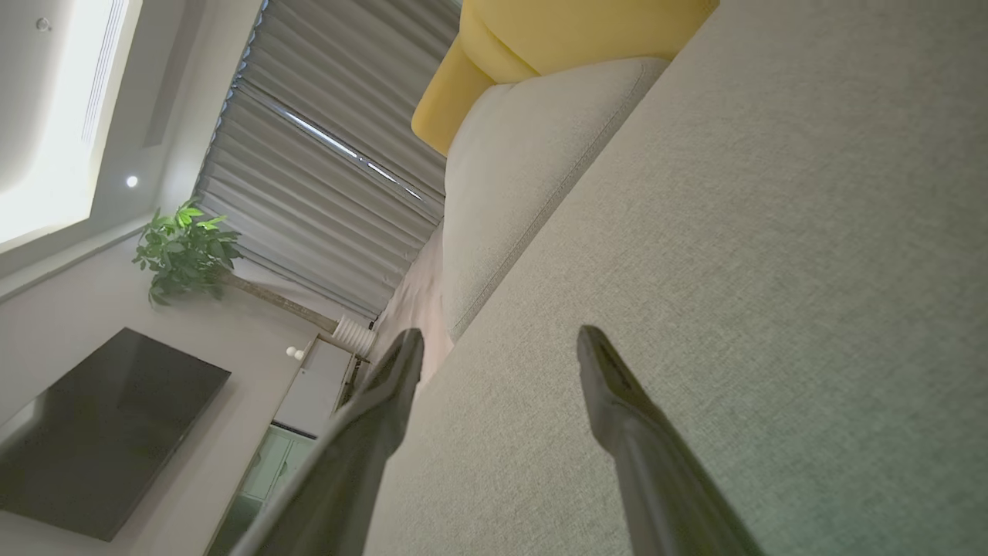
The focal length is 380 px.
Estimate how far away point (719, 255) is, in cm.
18.8
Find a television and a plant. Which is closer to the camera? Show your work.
Television: at (90, 439), depth ≈ 186.7 cm
Plant: at (187, 249), depth ≈ 278.4 cm
Comparison: 186.7 < 278.4
Answer: television
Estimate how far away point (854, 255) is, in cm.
13.7
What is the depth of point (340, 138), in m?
3.346
